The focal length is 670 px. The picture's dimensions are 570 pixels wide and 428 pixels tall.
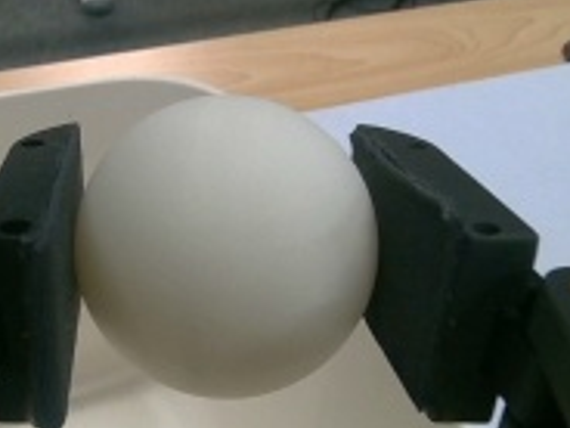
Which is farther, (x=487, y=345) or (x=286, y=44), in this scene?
(x=286, y=44)

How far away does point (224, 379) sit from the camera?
0.096 m

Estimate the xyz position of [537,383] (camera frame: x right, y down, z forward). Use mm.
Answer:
(28, 19, 81)

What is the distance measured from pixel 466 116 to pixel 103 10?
1.299 metres

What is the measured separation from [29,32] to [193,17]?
0.392m

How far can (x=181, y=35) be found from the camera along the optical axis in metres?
1.564

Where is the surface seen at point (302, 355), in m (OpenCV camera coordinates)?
(0.002, 0.020, 0.098)

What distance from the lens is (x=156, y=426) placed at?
25.7cm

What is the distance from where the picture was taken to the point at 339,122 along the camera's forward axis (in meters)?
0.406

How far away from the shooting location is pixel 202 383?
0.315 feet

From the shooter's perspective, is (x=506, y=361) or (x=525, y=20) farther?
(x=525, y=20)

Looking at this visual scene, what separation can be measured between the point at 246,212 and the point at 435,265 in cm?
2.5

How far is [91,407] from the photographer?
257 millimetres

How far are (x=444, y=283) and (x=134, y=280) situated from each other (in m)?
0.040

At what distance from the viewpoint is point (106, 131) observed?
7.17 inches

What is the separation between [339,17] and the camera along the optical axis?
1.731m

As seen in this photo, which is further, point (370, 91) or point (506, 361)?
point (370, 91)
